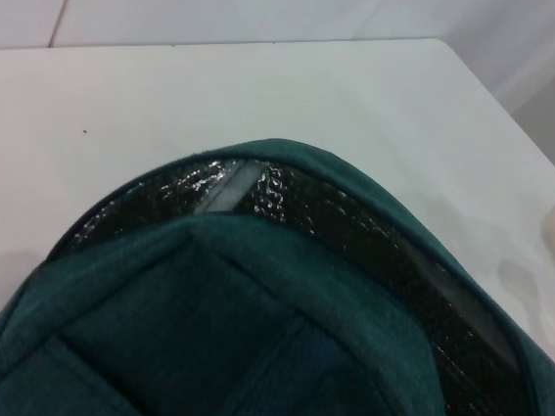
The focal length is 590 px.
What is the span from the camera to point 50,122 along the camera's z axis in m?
0.39

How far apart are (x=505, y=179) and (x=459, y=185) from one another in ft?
0.34

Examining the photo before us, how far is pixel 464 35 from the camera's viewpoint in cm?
89.5

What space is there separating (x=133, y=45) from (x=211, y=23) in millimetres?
73

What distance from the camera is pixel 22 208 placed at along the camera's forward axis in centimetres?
34.5

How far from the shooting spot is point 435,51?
824 millimetres

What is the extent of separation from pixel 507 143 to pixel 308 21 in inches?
13.10

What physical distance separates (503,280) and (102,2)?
430 millimetres

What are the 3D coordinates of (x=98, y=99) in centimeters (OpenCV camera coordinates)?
(-12.8, -7.8, 42.8)

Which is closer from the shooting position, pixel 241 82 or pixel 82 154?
pixel 82 154

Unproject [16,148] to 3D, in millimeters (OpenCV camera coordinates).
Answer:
(-159, -36, 366)

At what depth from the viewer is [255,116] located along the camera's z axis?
51.6 centimetres

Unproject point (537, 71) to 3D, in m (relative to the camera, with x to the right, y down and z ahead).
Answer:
(0.587, -0.307, 1.351)

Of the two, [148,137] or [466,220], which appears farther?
[466,220]

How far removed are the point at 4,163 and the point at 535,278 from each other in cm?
50.2

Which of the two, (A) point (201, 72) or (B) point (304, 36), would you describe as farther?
(B) point (304, 36)

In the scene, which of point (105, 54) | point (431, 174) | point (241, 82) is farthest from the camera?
point (431, 174)

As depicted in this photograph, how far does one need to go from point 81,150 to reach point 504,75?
3.401 feet

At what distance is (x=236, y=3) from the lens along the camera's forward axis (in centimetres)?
51.1

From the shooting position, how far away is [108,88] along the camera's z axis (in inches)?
17.29

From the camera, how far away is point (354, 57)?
0.68 metres

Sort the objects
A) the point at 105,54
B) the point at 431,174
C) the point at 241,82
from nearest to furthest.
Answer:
the point at 105,54, the point at 241,82, the point at 431,174

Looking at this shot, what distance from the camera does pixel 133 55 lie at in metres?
0.48
